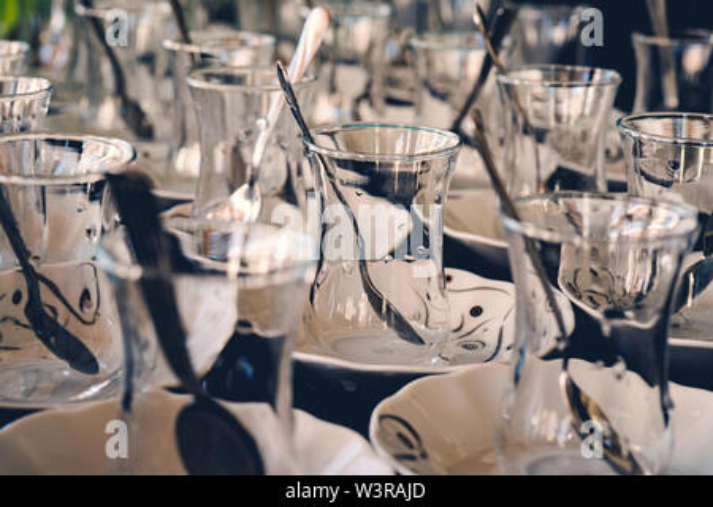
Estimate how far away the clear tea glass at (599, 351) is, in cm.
40.9
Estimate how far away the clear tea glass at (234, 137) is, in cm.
65.6
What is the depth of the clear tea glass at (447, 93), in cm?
89.7
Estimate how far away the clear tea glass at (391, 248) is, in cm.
54.2
